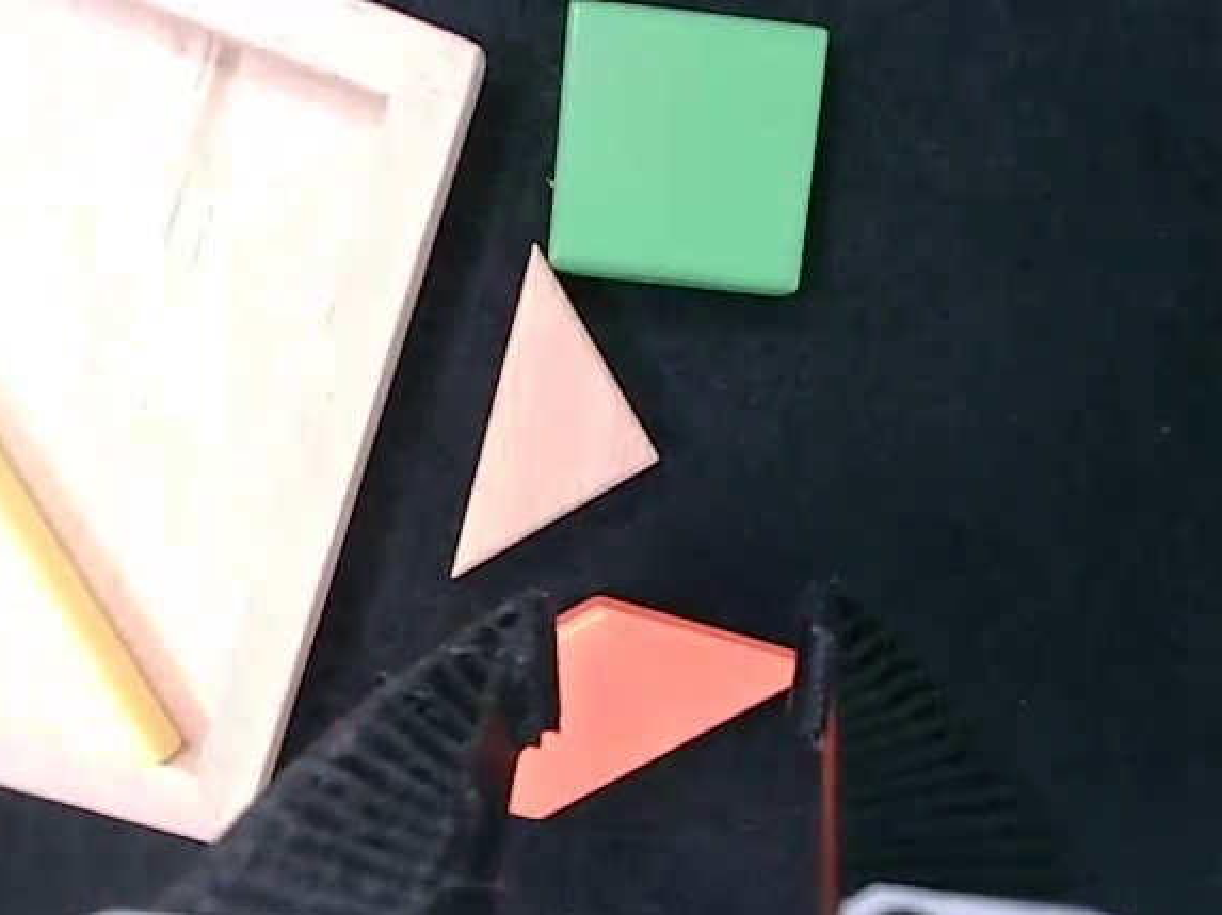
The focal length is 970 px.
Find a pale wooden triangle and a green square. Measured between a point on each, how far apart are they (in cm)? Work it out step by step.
Pale wooden triangle: at (547, 419), depth ≈ 14.0 cm
Green square: at (692, 148), depth ≈ 13.5 cm
Offset in the image plane ≈ 4.3 cm
Depth offset = 14.0 − 13.5 = 0.5 cm
Total distance = √(offset in the image plane² + depth offset²) = √(4.3² + 0.5²) = 4.3 cm
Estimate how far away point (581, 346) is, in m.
0.139
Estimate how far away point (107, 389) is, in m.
0.140
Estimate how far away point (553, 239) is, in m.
0.136
